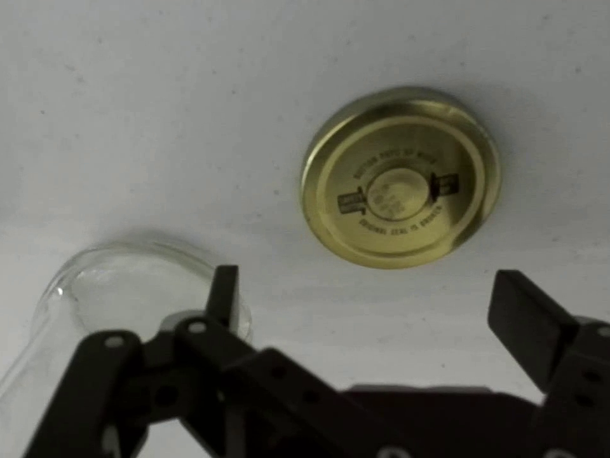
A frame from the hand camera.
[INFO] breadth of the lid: 2.6 in
